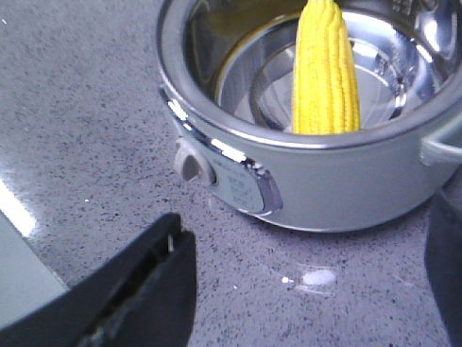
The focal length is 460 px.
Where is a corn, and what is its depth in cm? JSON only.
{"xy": [325, 86], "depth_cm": 34.2}
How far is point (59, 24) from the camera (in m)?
0.557
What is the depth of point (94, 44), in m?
0.530
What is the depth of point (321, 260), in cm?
35.9
